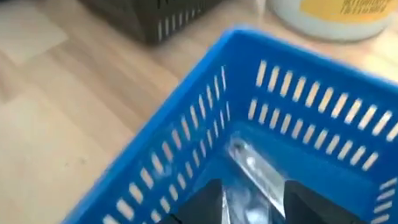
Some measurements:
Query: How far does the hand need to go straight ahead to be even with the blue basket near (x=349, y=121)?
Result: 1.7 inches
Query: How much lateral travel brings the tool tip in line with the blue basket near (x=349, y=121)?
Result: right 1.9 inches
